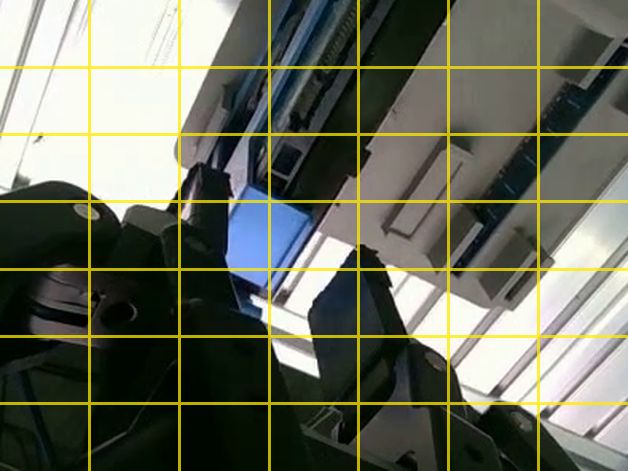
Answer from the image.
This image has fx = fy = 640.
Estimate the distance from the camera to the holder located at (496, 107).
32.7 cm

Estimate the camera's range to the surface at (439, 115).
32.6 cm

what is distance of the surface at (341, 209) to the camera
34.3 cm

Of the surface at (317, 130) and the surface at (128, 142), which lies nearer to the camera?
the surface at (317, 130)

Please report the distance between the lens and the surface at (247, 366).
8.4 cm

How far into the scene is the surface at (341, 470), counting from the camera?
8.5 cm

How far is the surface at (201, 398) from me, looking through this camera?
7.8 cm

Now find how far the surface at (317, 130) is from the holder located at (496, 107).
18.3 cm

